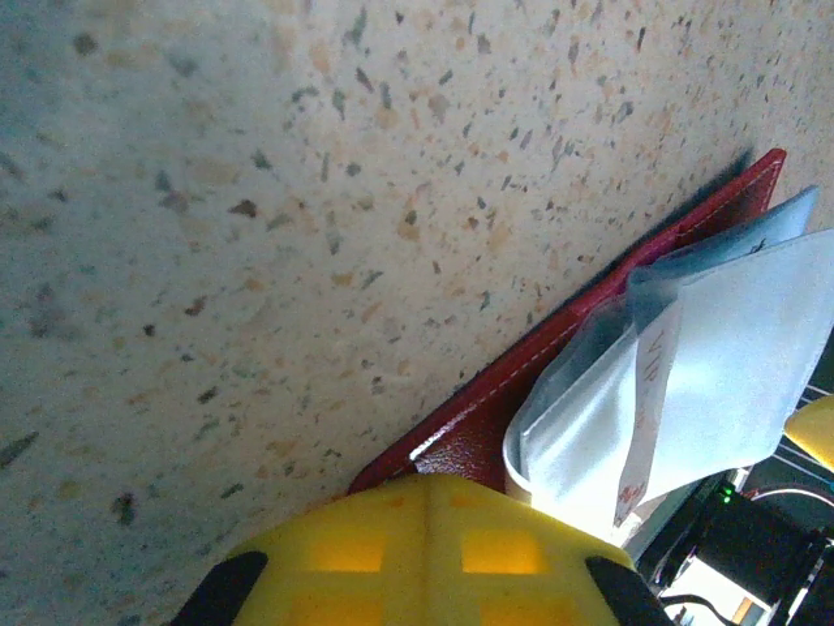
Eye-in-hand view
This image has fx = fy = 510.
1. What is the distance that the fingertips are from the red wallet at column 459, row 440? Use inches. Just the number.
0.5
